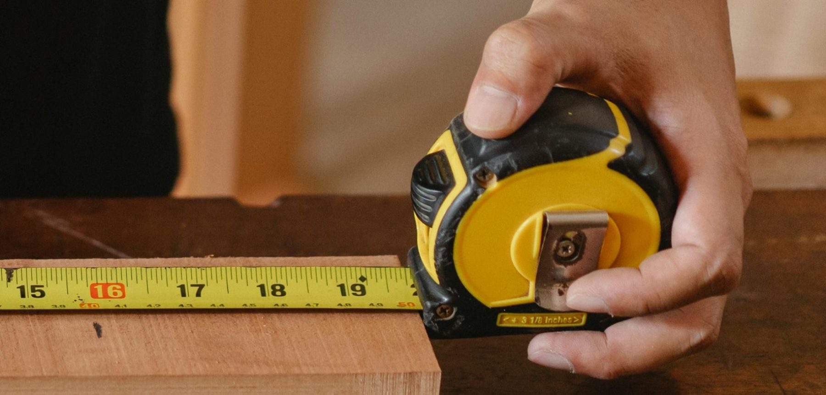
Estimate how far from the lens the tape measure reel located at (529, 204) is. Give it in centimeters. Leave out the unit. 32.9
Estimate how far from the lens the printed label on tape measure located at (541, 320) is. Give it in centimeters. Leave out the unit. 35.5
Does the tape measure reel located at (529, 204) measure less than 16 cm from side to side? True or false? true
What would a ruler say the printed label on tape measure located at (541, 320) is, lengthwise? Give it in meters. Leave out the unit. 0.028
